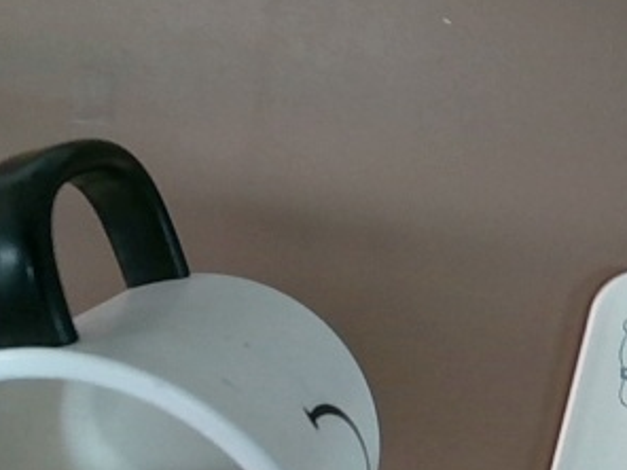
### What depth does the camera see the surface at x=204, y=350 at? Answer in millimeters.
164 millimeters.

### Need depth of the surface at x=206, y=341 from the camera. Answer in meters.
The camera is 0.168 meters from the surface at x=206, y=341.

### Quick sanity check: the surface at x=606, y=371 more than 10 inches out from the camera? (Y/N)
Y

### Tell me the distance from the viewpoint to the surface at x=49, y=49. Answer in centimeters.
49.3 centimeters.

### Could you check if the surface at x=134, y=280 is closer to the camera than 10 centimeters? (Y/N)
N

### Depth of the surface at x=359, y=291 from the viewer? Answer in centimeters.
Looks like 52.4 centimeters.

